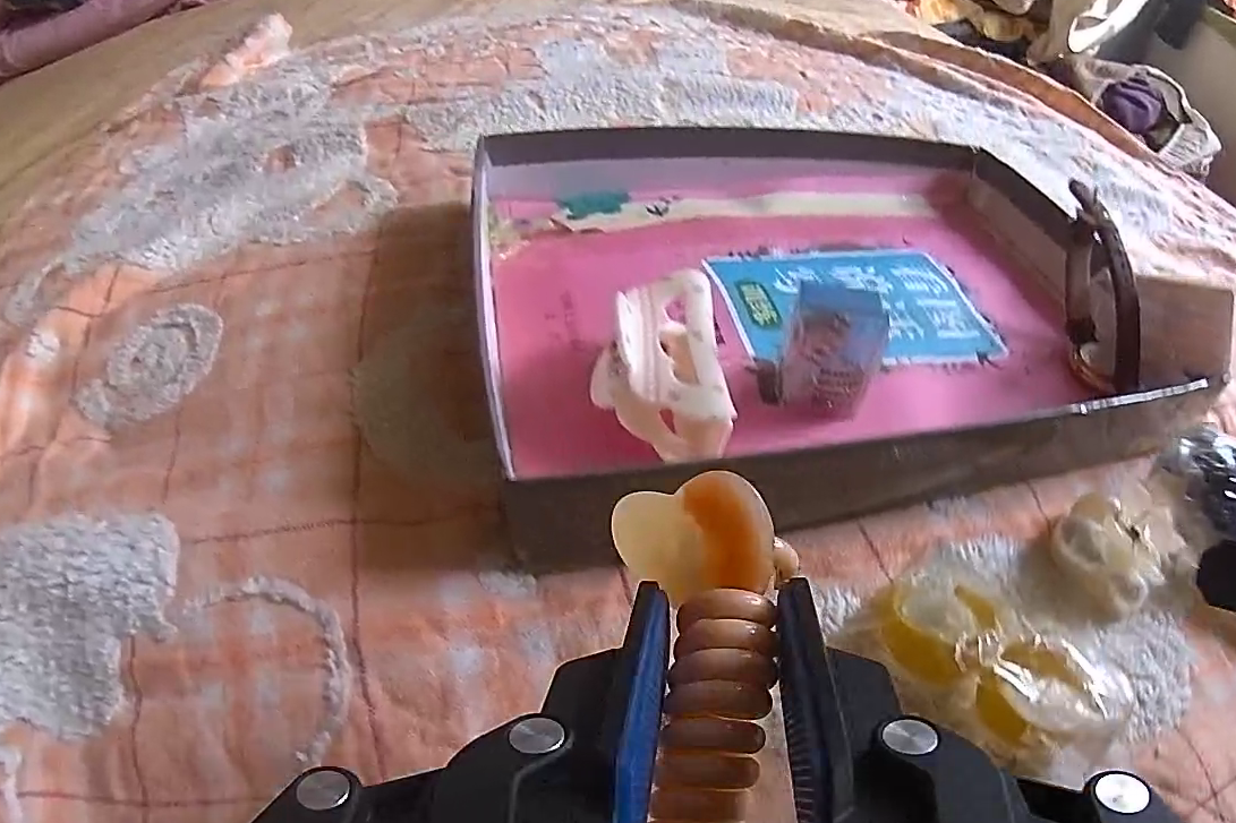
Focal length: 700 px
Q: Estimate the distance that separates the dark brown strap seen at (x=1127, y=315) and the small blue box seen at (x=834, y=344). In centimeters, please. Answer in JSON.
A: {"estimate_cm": 14.9}
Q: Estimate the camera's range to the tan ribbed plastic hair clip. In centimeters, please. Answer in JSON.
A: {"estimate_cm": 10.3}
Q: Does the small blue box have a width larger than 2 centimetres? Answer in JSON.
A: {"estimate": true}
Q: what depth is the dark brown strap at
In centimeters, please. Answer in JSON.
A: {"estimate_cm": 26.7}
